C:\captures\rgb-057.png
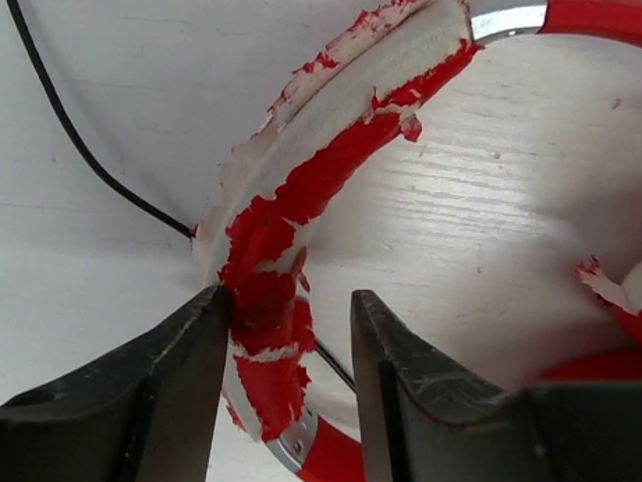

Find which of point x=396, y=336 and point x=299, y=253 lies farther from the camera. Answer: point x=299, y=253
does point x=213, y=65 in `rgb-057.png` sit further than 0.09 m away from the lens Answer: yes
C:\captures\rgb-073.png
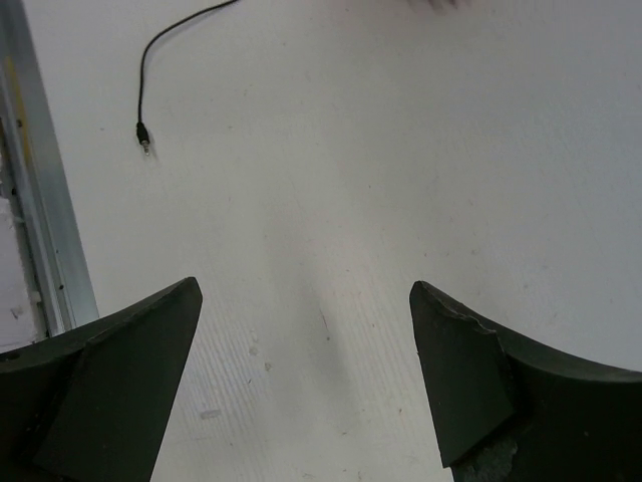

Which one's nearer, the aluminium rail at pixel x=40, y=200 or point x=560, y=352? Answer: point x=560, y=352
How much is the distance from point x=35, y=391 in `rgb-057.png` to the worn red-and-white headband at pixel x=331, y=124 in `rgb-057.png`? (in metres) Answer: 0.075 m
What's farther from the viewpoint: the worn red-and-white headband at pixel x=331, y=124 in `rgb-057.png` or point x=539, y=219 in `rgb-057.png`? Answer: point x=539, y=219 in `rgb-057.png`
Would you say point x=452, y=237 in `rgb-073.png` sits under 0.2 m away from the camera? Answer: no
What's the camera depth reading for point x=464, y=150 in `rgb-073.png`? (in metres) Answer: 0.320 m
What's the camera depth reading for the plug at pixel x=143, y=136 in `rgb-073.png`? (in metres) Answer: 0.310 m
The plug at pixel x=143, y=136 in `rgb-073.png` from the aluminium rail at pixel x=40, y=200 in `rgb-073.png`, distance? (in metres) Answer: 0.093 m
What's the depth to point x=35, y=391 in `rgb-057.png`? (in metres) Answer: 0.079 m
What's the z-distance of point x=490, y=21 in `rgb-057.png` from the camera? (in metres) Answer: 0.115 m
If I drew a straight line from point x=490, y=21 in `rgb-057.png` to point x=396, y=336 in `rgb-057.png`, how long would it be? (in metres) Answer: 0.069 m
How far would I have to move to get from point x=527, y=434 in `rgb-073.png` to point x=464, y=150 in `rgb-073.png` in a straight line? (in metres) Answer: 0.288 m
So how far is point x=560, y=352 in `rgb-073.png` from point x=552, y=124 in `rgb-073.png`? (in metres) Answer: 0.310 m
